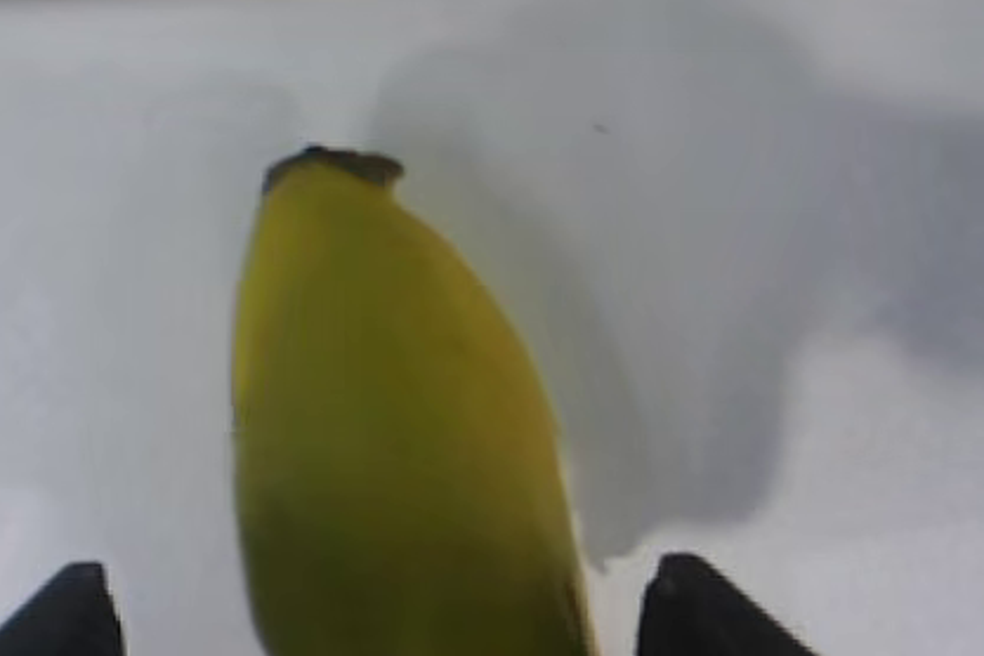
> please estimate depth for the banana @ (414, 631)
The camera's distance to the banana @ (414, 631) comes out to 10.6 centimetres.
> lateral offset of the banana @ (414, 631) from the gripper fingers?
Taken left-right from the claw, the banana @ (414, 631) is located 0.4 centimetres to the right.
